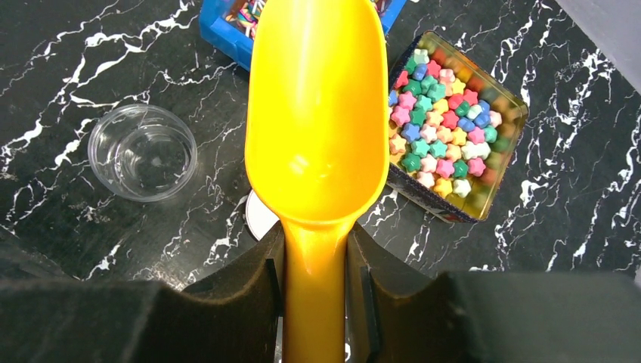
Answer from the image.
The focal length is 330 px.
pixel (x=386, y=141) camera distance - 13.5 cm
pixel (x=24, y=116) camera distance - 30.5 cm
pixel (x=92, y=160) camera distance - 26.6 cm
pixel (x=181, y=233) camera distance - 33.2 cm
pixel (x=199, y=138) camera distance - 34.6 cm
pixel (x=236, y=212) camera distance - 34.8 cm
